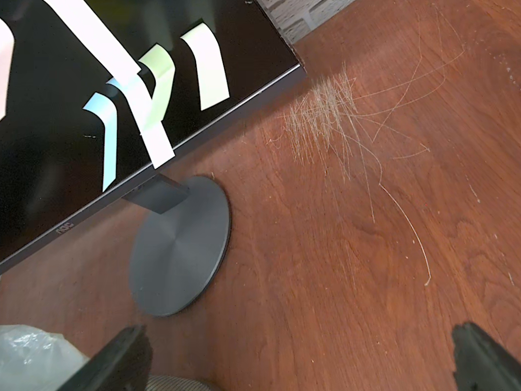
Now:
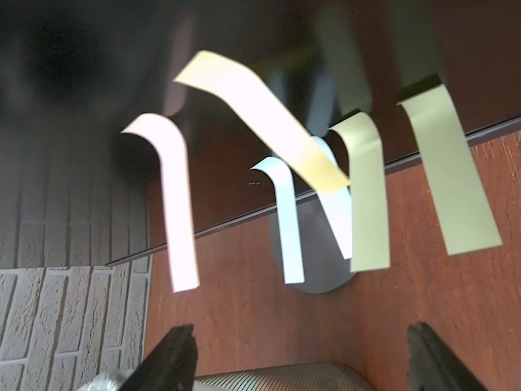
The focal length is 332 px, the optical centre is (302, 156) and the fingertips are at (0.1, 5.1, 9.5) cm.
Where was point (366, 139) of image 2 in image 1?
[165, 68]
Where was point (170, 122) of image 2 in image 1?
[5, 24]
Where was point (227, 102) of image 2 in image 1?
[52, 8]
